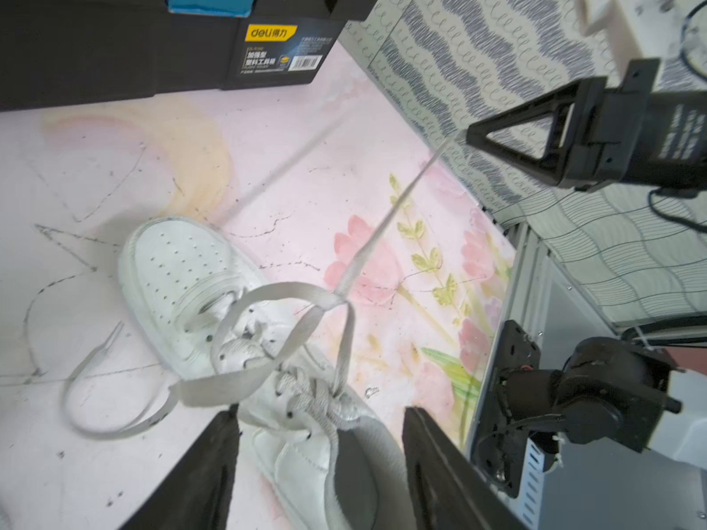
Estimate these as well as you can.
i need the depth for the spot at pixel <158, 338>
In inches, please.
7.2 in

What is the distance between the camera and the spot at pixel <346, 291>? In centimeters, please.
31.7 cm

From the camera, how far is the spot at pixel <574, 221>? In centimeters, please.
55.5 cm

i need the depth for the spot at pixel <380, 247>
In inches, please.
14.9 in

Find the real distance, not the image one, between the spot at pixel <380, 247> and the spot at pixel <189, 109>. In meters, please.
0.255 m

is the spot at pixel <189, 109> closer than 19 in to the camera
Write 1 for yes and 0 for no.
1

